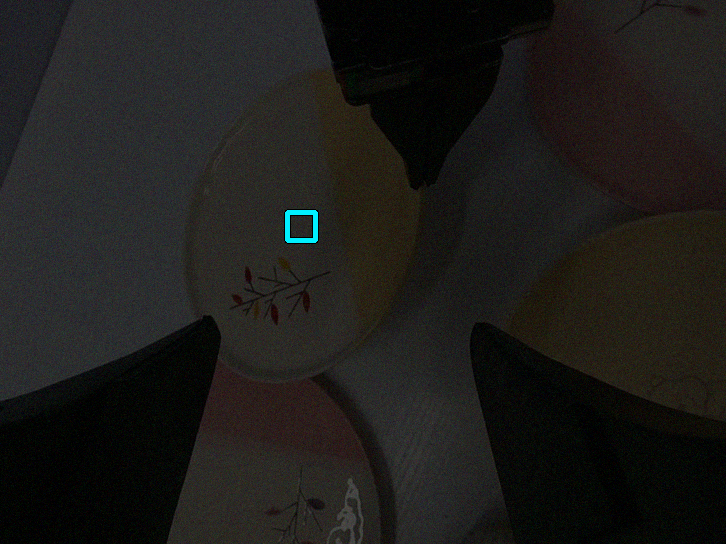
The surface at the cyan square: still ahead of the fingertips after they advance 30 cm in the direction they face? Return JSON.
{"result": false}
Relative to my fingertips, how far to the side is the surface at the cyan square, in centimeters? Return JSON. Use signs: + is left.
{"left_cm": 3.9}
